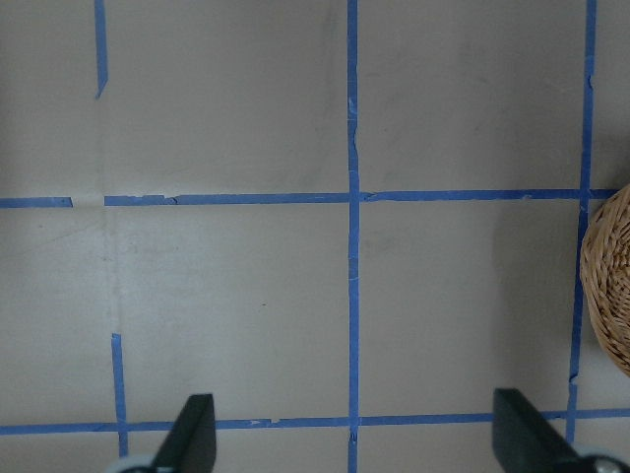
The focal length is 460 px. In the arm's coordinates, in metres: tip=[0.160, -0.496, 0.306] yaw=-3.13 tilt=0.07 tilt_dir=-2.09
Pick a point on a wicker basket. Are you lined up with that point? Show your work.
Wicker basket: at (604, 261)
Spot straight below the gripper: (321, 280)
Offset right in the image ≈ 0.247 m
Offset up in the image ≈ 0.021 m
Image right, in the arm's axes = (cos(yaw), sin(yaw)) = (cos(-3.13), sin(-3.13)) = (-1.000, -0.012)
Image up, in the arm's axes = (-sin(yaw), cos(yaw)) = (0.012, -1.000)
Move = offset right × image right + offset up × image up = 0.247 × (-1.000, -0.012) + 0.021 × (0.012, -1.000) = (-0.247, -0.024) m
Target = tip + move = (0.160, -0.496) + (-0.247, -0.024) = (-0.087, -0.520) m
Distance to move = √((-0.247)² + (-0.024)²) = 0.248 m
Lined up (within 0.02 m)? 0.248 ≥ 0.02, so no
